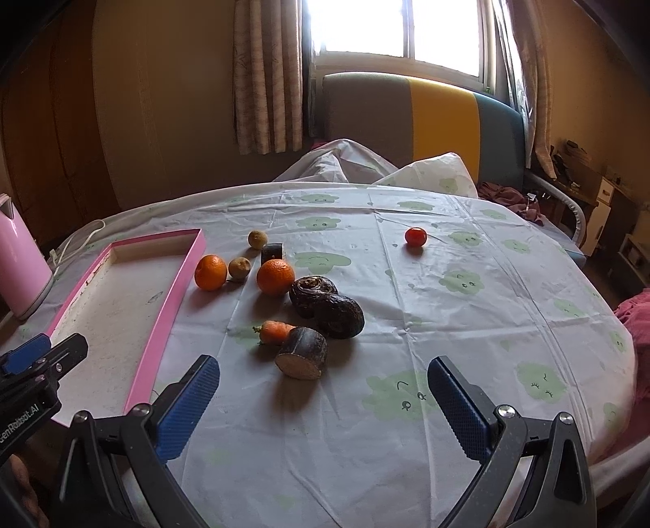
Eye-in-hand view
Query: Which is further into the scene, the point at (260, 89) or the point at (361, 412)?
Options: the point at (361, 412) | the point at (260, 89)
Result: the point at (260, 89)
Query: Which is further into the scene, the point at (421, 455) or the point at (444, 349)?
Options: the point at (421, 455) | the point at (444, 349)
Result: the point at (444, 349)
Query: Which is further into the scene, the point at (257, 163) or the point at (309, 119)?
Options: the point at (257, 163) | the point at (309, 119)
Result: the point at (257, 163)
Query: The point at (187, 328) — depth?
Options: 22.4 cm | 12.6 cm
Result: 22.4 cm
